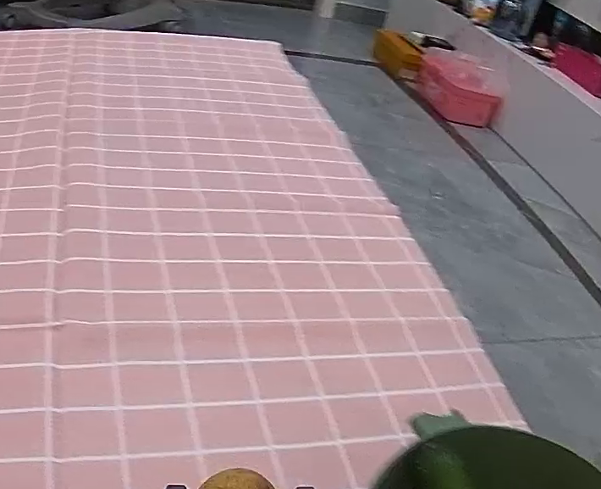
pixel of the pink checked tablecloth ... <110, 262>
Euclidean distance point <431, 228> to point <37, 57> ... 1002 millimeters
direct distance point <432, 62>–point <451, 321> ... 1878 millimeters
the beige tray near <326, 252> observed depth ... Beige tray not visible
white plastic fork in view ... False
